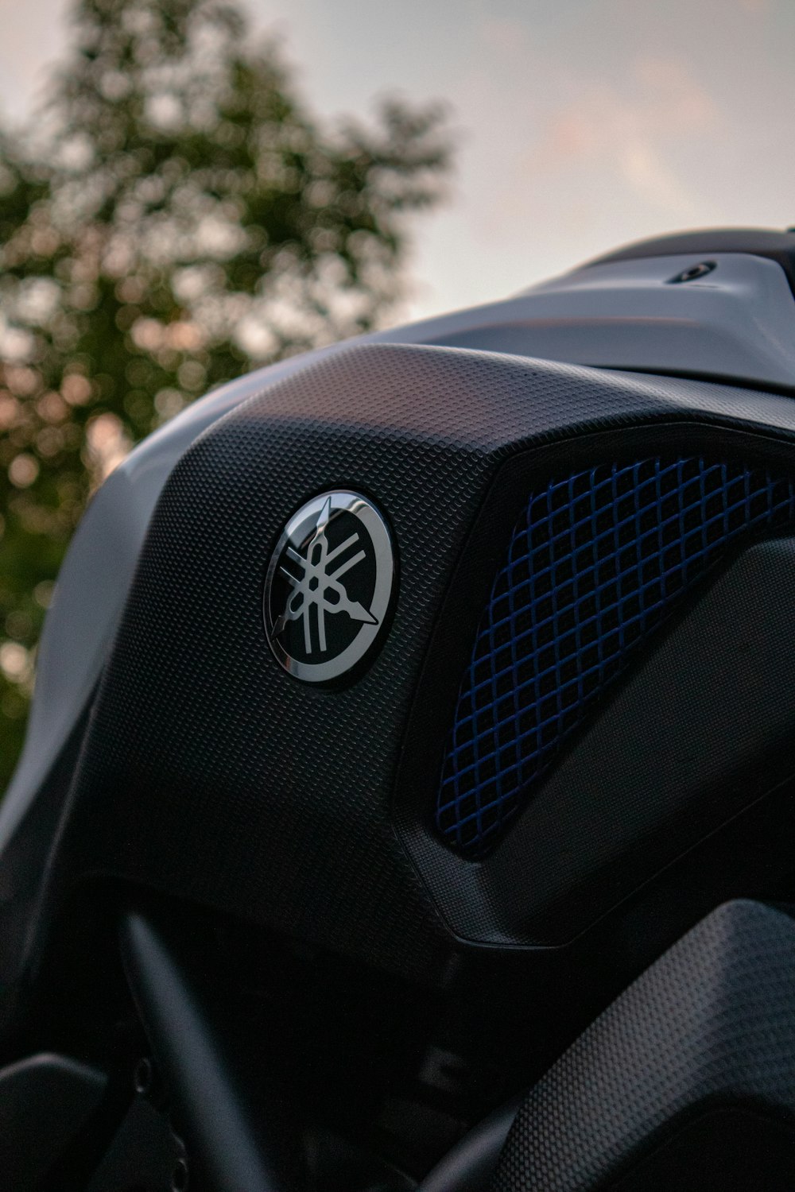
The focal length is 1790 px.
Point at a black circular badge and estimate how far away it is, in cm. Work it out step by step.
Position in the image: (328, 586)
Opposite edges: (307, 681), (350, 493)
Apparent size = sqrt((350 - 307)^2 + (681 - 493)^2) = 193 px
Actual size: about 5.4 cm
Distance from the camera = focal length * actual size / apparent size = 1790 * 5.4 / 193 = 50.1 cm
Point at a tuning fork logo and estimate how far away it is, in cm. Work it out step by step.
Position in the image: (321, 583)
Opposite edges: (310, 653), (331, 498)
Apparent size = sqrt((331 - 310)^2 + (653 - 498)^2) = 156 px
Actual size: about 4.4 cm
Distance from the camera = focal length * actual size / apparent size = 1790 * 4.4 / 156 = 50.5 cm
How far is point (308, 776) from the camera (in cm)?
50.1
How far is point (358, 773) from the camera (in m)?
0.491
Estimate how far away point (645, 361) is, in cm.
53.6
